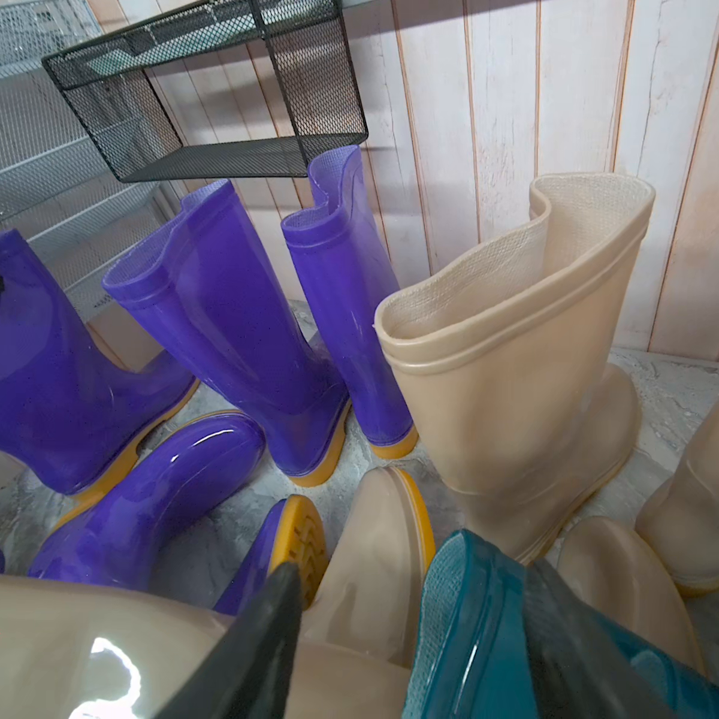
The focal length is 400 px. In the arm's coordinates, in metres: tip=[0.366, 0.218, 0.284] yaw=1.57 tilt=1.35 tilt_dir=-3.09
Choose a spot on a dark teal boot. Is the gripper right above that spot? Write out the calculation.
Dark teal boot: at (486, 659)
Where the gripper would land: (467, 689)
Error right in the image ≈ 0.008 m
Error up in the image ≈ 0.008 m
Image right, in the arm's axes = (cos(yaw), sin(yaw)) = (cos(1.57), sin(1.57)) = (0.001, 1.000)
Image up, in the arm's axes = (-sin(yaw), cos(yaw)) = (-1.000, 0.001)
Move = error right * image right + error up * image up = 0.008 * (0.001, 1.000) + 0.008 * (-1.000, 0.001) = (-0.008, 0.008) m
New position = tip + move = (0.366, 0.218) + (-0.008, 0.008) = (0.358, 0.226) m
Distance to move = sqrt((-0.008)^2 + 0.008^2) = 0.011 m
Lined up (within 0.02 m)? 0.011 < 0.02, so yes
